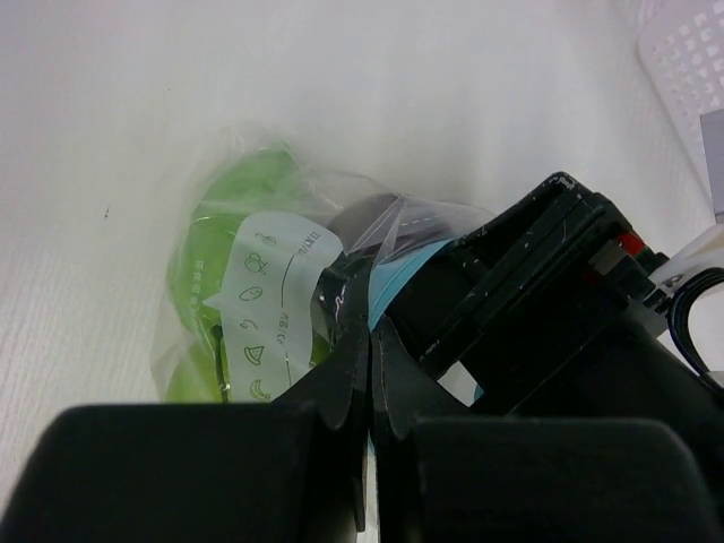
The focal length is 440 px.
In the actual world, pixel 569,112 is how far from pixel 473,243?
23.2 centimeters
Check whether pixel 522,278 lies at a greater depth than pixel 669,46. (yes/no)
No
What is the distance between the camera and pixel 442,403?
8.1 centimeters
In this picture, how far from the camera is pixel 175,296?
23.1 centimeters
